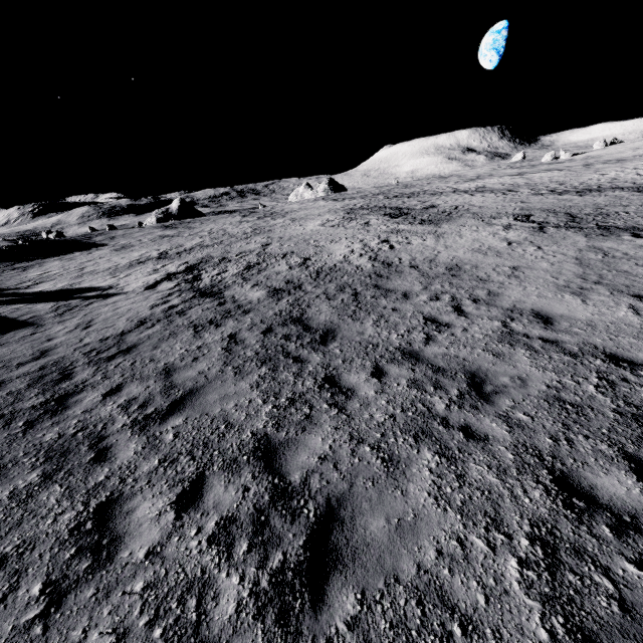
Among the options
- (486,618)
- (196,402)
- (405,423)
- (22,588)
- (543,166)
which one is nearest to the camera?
(486,618)

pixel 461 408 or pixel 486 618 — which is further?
pixel 461 408

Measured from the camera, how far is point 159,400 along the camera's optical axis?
21.6ft

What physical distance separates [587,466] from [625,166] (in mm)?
55530

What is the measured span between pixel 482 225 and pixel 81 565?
2431 cm

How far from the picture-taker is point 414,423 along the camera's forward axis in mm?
5234

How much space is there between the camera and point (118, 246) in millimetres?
40844

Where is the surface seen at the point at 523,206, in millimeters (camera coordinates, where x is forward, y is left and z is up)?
(26781, -16864, 9583)

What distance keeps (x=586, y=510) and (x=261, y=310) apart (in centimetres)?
992

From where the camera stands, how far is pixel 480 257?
1467 cm

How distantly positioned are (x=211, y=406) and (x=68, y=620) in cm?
341

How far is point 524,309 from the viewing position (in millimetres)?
9203

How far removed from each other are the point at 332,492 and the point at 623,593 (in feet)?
9.32

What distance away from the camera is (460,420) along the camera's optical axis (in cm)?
522

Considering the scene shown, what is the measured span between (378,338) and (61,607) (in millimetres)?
7211

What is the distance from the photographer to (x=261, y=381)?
6945 mm

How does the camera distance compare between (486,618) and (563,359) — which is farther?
(563,359)

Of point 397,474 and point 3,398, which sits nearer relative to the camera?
point 397,474

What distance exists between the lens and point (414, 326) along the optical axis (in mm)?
9047

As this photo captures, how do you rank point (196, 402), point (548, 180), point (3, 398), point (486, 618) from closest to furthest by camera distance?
1. point (486, 618)
2. point (196, 402)
3. point (3, 398)
4. point (548, 180)

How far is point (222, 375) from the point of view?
7340mm

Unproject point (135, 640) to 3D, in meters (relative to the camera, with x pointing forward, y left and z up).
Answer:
(2.81, 1.63, -2.79)

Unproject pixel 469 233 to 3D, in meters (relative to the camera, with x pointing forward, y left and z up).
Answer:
(19.80, -9.13, 5.41)
